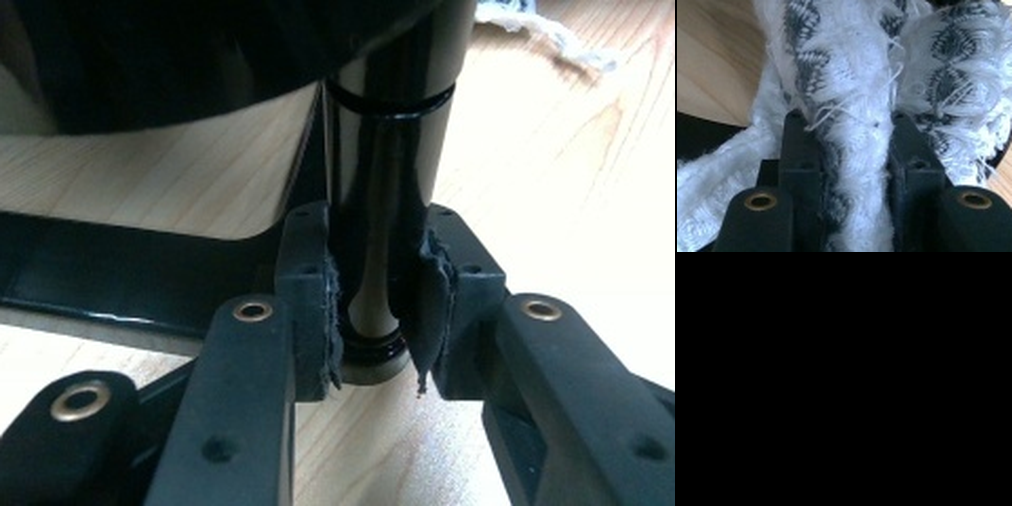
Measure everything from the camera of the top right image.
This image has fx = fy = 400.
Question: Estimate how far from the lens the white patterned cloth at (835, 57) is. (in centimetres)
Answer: 8.5 cm

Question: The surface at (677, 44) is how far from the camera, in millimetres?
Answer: 131 mm

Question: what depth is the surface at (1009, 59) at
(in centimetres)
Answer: 10.9 cm

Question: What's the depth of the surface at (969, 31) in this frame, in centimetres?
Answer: 10.6 cm

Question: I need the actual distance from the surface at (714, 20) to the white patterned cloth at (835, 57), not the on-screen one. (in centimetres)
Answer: 8.0 cm

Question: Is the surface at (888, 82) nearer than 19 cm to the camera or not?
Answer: Yep

